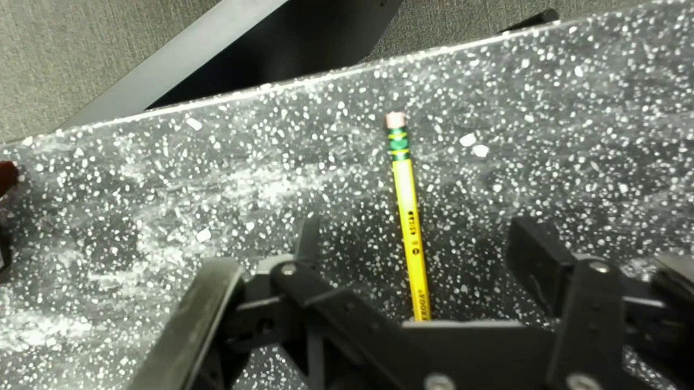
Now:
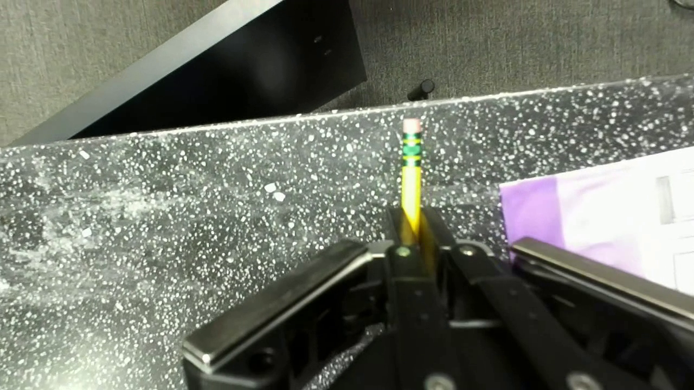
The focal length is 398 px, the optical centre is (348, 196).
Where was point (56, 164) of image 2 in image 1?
[152, 143]
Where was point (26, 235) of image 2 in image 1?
[112, 250]
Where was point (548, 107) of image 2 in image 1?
out of view
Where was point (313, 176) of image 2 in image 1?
[528, 117]
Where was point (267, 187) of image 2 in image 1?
[463, 140]
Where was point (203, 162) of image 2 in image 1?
[371, 115]
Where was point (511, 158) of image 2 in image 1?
out of view
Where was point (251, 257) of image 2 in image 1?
[442, 239]
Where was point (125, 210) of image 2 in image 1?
[259, 196]
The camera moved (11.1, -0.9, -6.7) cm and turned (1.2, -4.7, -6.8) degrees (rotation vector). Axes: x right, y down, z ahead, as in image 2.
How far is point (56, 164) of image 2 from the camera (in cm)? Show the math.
Match in image 1: (152, 143)
Lens distortion: small
Without the rotation = (152, 143) rotated by (-1.2, 4.7, 6.8) degrees = (198, 133)
Shift in x = 198 - 56 = 142 px
Pixels from centre = 198 - 348 = -150 px
Depth = (focal length · move right - pixels from centre · move ahead) / shift = (398 · 11.1 - (-150) · (-6.7)) / 142 = (4417.8 - 1005) / 142 = 3412.8 / 142 = 24.0 cm
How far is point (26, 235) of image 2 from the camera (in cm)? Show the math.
Match in image 1: (112, 250)
Lens distortion: small
Without the rotation = (112, 250) rotated by (-1.2, 4.7, 6.8) degrees = (149, 231)
Shift in x = 149 - 26 = 123 px
Pixels from centre = 149 - 348 = -199 px
Depth = (focal length · move right - pixels from centre · move ahead) / shift = (398 · 11.1 - (-199) · (-6.7)) / 123 = (4417.8 - 1333.3) / 123 = 3084.5 / 123 = 25.1 cm
